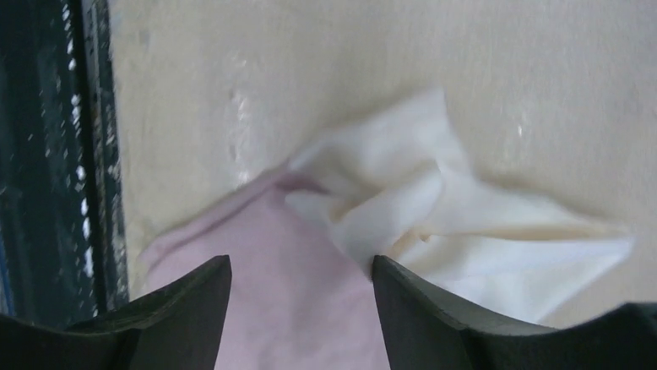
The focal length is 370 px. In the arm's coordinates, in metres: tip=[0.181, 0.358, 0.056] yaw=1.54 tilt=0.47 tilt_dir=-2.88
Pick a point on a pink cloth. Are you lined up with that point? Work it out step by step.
Pink cloth: pixel (302, 323)
Where the gripper would land: (311, 218)
Gap right in the picture ≈ -0.006 m
Gap up in the picture ≈ -0.069 m
Picture right, in the arm's axes = (cos(yaw), sin(yaw)) = (cos(1.54), sin(1.54)) = (0.031, 1.000)
Picture up, in the arm's axes = (-sin(yaw), cos(yaw)) = (-1.000, 0.031)
Move = gap right × picture right + gap up × picture up = -0.006 × (0.031, 1.000) + (-0.069) × (-1.000, 0.031) = (0.069, -0.008) m
Goal = tip + move = (0.181, 0.358) + (0.069, -0.008) = (0.250, 0.350) m
Distance to move = √(0.069² + (-0.008)²) = 0.069 m
Lined up (within 0.02 m)? 0.069 ≥ 0.02, so no
